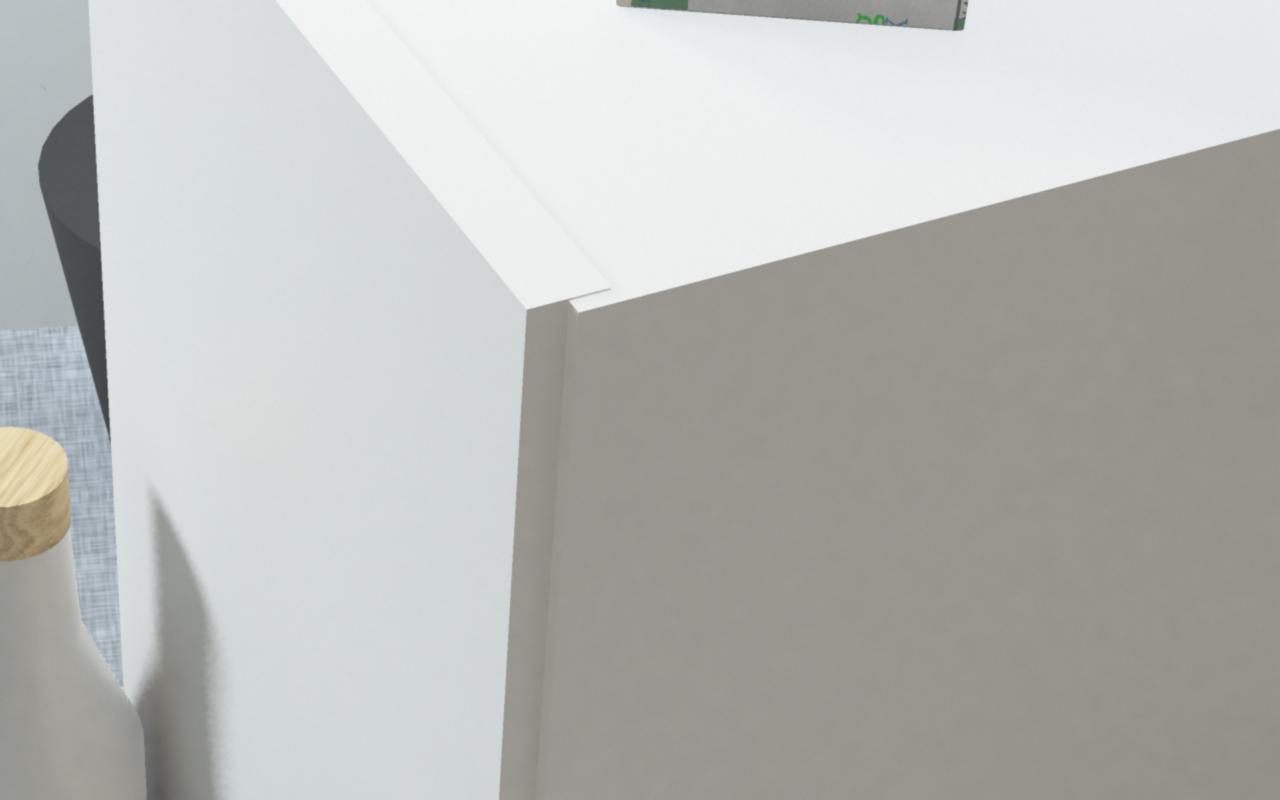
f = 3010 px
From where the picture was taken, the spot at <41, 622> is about 28.8 inches away.
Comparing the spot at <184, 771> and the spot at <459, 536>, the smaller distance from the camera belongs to the spot at <459, 536>.
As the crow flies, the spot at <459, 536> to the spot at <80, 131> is 20.5 inches.
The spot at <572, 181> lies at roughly 20.7 inches from the camera.
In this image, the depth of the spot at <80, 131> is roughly 40.6 inches.
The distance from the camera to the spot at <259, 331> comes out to 24.6 inches.
